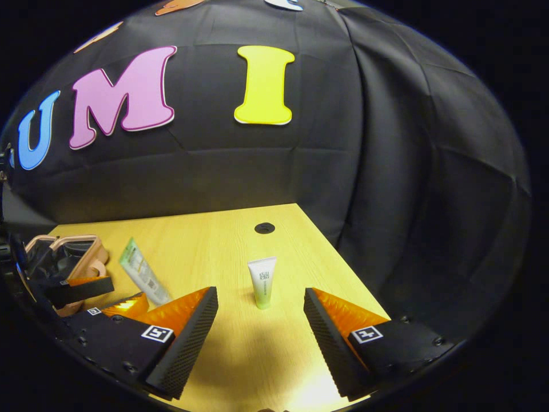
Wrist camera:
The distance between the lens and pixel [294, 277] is 0.319 m.
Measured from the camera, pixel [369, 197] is 0.613 m away.
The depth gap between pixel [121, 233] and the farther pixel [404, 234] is 0.105 m.
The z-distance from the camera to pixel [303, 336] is 0.197 m.
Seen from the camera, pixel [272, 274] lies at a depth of 0.226 m.
